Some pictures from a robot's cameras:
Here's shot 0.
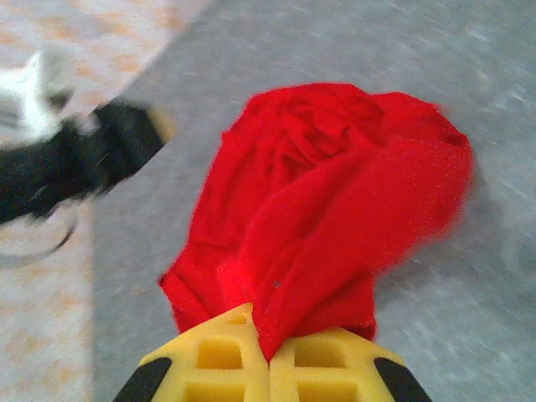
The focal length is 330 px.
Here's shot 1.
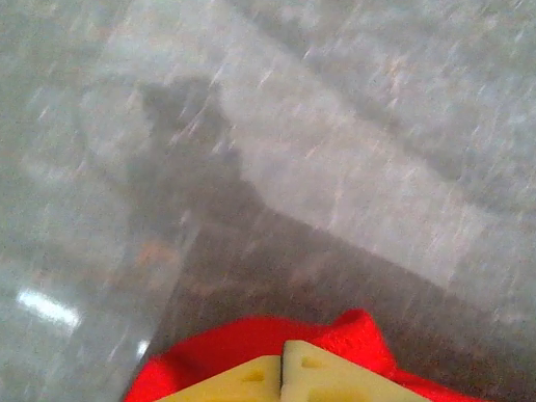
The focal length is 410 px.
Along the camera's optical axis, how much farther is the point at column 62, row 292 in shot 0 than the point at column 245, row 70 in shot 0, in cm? 23.2 cm.
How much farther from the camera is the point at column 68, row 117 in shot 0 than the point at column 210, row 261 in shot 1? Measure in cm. 57.0 cm.
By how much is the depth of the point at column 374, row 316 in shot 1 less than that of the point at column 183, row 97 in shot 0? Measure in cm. 33.4 cm.
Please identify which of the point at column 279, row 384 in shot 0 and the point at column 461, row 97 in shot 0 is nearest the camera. The point at column 279, row 384 in shot 0.
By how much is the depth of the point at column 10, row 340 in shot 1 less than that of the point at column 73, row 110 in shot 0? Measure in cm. 56.4 cm.
